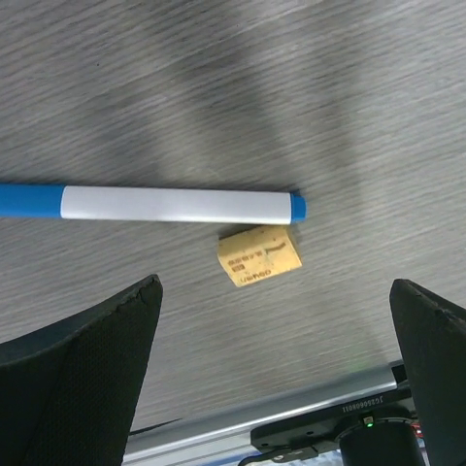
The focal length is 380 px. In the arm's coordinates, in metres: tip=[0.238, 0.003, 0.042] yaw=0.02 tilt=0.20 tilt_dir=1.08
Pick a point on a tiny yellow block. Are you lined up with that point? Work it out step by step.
Tiny yellow block: pixel (260, 252)
Where the gripper would land: (275, 250)
Gap right in the image ~ -0.006 m
Gap up in the image ~ 0.000 m
Image right, in the arm's axes = (cos(yaw), sin(yaw)) = (cos(0.02), sin(0.02)) = (1.000, 0.020)
Image up, in the arm's axes = (-sin(yaw), cos(yaw)) = (-0.020, 1.000)
Move = gap right * image right + gap up * image up = -0.006 * (1.000, 0.020) + 0.000 * (-0.020, 1.000) = (-0.006, 0.000) m
New position = tip + move = (0.238, 0.003) + (-0.006, 0.000) = (0.232, 0.003) m
Length of the move = sqrt((-0.006)**2 + 0.000**2) = 0.006 m
Lined up (within 0.02 m)? 0.006 < 0.02, so yes
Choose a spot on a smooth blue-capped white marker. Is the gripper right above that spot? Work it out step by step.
Smooth blue-capped white marker: pixel (29, 201)
Where the gripper would land: (275, 250)
Gap right in the image ~ -0.089 m
Gap up in the image ~ 0.031 m
Image right, in the arm's axes = (cos(yaw), sin(yaw)) = (cos(0.02), sin(0.02)) = (1.000, 0.020)
Image up, in the arm's axes = (-sin(yaw), cos(yaw)) = (-0.020, 1.000)
Move = gap right * image right + gap up * image up = -0.089 * (1.000, 0.020) + 0.031 * (-0.020, 1.000) = (-0.090, 0.029) m
New position = tip + move = (0.238, 0.003) + (-0.090, 0.029) = (0.148, 0.032) m
Length of the move = sqrt((-0.090)**2 + 0.029**2) = 0.095 m
Lined up (within 0.02 m)? 0.095 >= 0.02, so no
